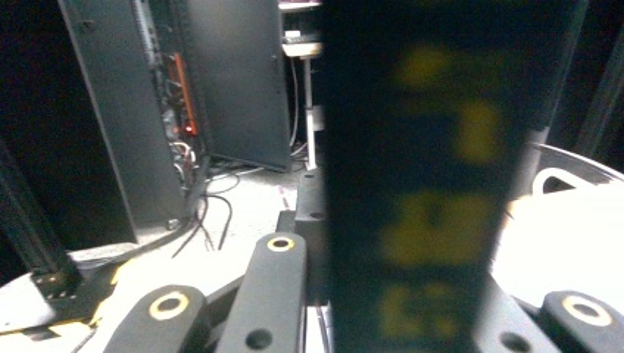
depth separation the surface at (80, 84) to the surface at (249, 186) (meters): 0.9
